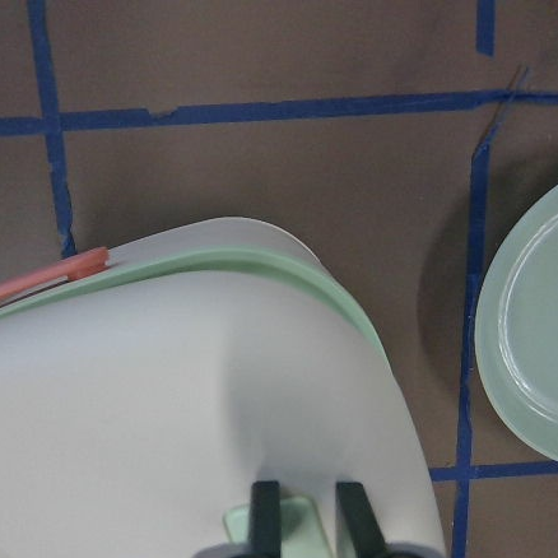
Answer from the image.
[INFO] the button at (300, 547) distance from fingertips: 0.037 m.
